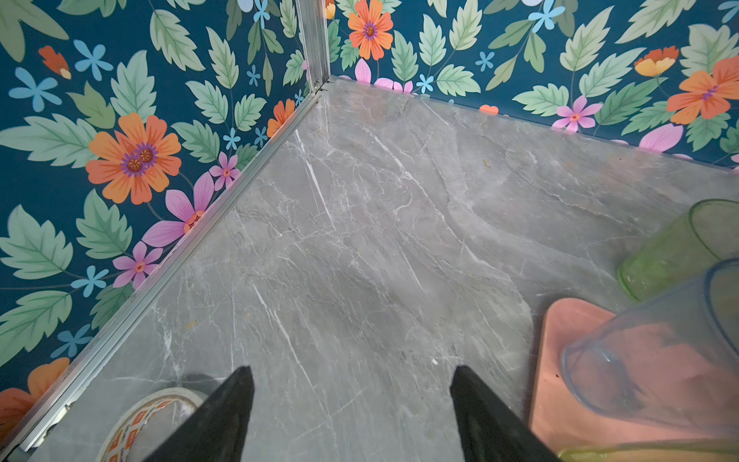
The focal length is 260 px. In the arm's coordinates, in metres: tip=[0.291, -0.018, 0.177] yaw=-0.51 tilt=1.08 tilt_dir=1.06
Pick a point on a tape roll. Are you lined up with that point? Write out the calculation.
Tape roll: pixel (121, 437)
Spot straight below the gripper: (352, 410)
Offset right in the picture ≈ -0.189 m
Offset up in the picture ≈ -0.017 m
Picture right, in the arm's axes = (cos(yaw), sin(yaw)) = (cos(-0.51), sin(-0.51)) = (0.873, -0.488)
Picture up, in the arm's axes = (-sin(yaw), cos(yaw)) = (0.488, 0.873)
Move = offset right × picture right + offset up × picture up = -0.189 × (0.873, -0.488) + (-0.017) × (0.488, 0.873) = (-0.173, 0.077) m
New position = tip + move = (0.291, -0.018) + (-0.173, 0.077) = (0.118, 0.059) m
Length of the move = √((-0.173)² + 0.077²) = 0.189 m
Lined up (within 0.02 m)? 0.189 ≥ 0.02, so no
